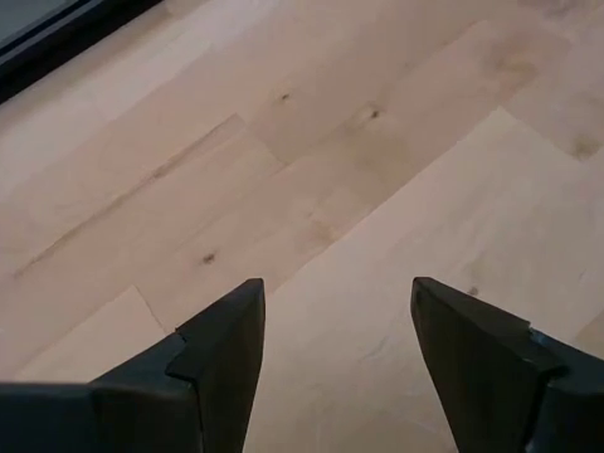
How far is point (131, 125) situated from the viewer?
233mm

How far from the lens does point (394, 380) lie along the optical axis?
162 mm

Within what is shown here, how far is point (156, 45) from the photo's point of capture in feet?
0.840

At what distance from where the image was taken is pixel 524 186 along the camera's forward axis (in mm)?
188

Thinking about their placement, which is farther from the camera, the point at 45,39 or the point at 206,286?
the point at 45,39

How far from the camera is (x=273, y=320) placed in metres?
0.178

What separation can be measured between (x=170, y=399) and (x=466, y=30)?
246mm

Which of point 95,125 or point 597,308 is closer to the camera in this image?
point 597,308

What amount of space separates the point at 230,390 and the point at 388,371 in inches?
4.09

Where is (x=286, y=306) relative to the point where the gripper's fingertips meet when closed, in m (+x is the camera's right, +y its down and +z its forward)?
(-0.016, 0.015, 0.070)

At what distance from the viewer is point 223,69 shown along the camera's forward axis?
0.789 ft

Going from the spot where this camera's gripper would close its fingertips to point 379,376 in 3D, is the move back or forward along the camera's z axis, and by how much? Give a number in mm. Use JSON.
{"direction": "forward", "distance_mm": 54}

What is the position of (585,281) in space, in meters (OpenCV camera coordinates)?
(0.117, 0.023, 0.168)

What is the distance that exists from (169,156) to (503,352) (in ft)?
0.642

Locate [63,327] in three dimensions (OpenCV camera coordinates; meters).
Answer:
(-0.112, 0.048, 0.189)

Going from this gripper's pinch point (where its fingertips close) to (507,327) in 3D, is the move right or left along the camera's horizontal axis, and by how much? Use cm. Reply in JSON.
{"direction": "right", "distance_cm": 2.8}

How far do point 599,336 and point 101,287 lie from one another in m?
0.217

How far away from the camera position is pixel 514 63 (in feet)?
0.709

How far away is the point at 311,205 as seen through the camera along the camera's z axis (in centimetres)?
19.7

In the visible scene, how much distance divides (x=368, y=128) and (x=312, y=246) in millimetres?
70

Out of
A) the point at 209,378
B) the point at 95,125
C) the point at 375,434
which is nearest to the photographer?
the point at 209,378

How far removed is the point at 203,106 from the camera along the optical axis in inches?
9.11

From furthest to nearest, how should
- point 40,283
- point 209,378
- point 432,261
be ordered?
point 40,283, point 432,261, point 209,378

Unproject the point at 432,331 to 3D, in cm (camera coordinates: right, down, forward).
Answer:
(2.9, 2.4, 9.2)

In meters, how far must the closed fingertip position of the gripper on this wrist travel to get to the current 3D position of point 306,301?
0.071

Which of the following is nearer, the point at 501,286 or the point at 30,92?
the point at 501,286

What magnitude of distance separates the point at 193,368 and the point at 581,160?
20.1 centimetres
